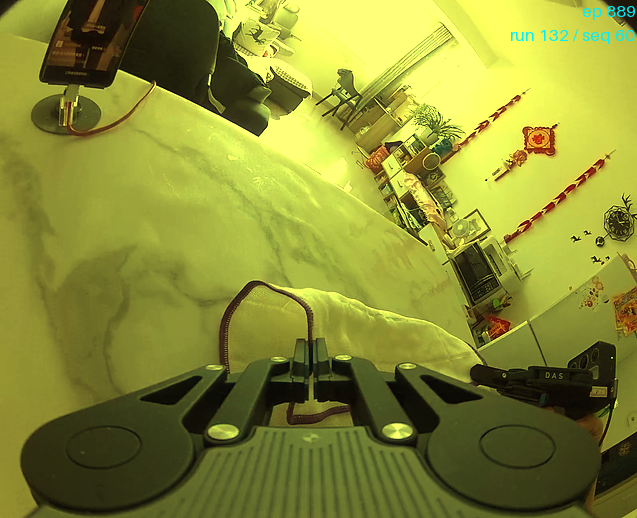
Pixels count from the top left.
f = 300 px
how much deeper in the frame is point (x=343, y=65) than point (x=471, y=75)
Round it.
Roughly 87 centimeters.
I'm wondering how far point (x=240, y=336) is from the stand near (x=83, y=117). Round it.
27 centimeters
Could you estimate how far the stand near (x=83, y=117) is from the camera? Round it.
Around 20 centimeters.
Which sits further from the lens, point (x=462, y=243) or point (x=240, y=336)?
Point (x=462, y=243) is the more distant one.
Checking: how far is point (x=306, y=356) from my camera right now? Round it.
I'd estimate 12 centimeters.
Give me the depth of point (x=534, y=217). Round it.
Roughly 198 centimeters.
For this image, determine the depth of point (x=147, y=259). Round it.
Around 19 centimeters.
